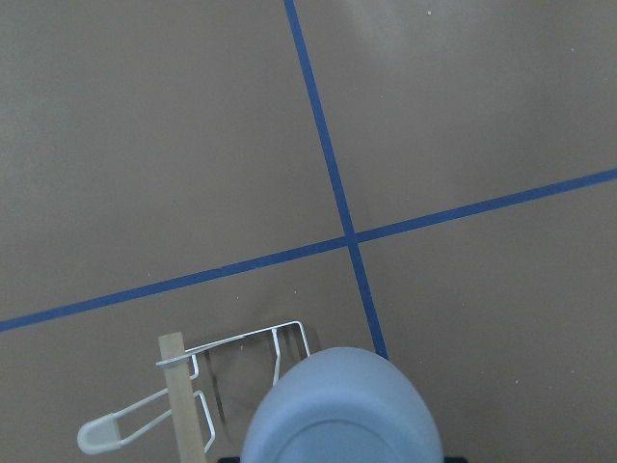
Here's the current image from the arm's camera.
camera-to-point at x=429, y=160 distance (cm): 44.8
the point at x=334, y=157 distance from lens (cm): 45.5
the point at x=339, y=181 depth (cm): 45.1
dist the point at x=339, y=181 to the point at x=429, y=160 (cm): 9.2
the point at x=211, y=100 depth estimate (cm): 47.4
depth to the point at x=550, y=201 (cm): 43.4
